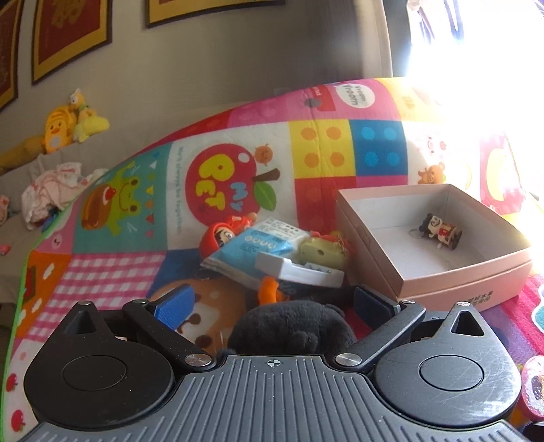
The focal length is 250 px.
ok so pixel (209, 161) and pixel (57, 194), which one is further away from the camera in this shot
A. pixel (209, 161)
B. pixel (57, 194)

B

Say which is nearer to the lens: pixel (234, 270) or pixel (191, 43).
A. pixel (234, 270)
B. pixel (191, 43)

A

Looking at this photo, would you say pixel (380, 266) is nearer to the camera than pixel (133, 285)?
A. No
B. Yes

B

